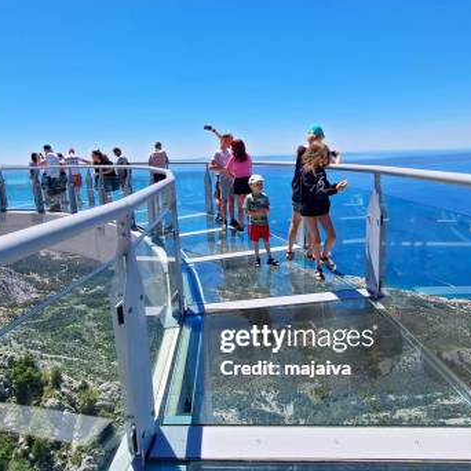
> How far away does the metal support beam at (342, 445) sit from the point where this was shot? A rough figure will do.
roughly 2.4 metres
> Depth estimate for the surface at (208, 451), please. A rough figure will do.
roughly 2.4 metres
> Between the railing post at (132, 344) and the glass floor panel at (313, 372), which is further from where the shot was taken?
the glass floor panel
> Give me the range from the camera to the surface at (234, 457). A rough figure will do.
roughly 2.4 metres
> What's the range from the camera to the surface at (380, 441)? A rough figure will do.
roughly 2.4 metres
> Please report the distance between the lens and the surface at (380, 210). A rough figure will do.
roughly 3.9 metres
> Any idea how far the metal support beam at (342, 445) is from the surface at (380, 210)? A rough figure will do.
roughly 2.0 metres
